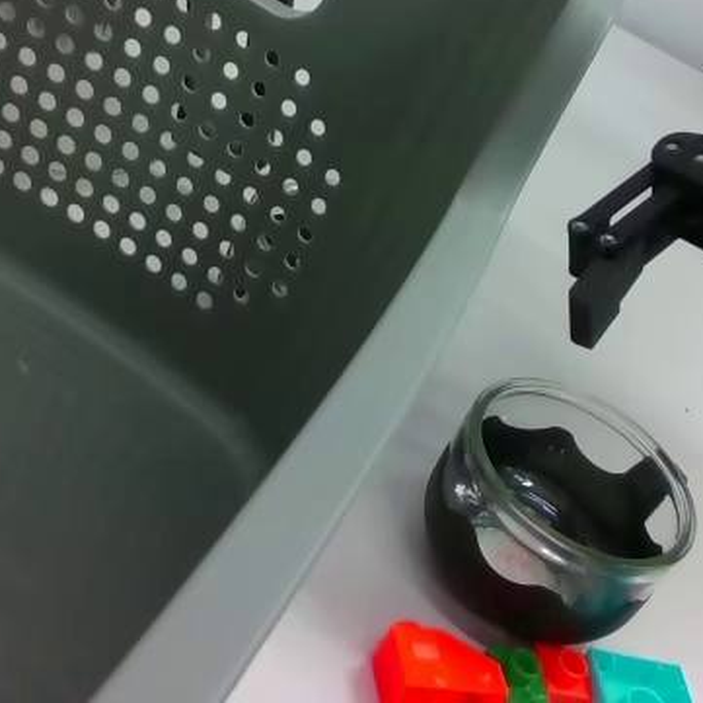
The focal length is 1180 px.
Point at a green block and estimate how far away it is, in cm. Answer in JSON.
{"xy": [522, 668], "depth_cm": 34.4}
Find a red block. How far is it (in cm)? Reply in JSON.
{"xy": [423, 665], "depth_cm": 32.2}
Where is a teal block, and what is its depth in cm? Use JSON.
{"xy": [647, 674], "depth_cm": 35.6}
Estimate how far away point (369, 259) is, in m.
0.328
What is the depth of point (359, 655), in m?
0.334
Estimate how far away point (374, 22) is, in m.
0.314
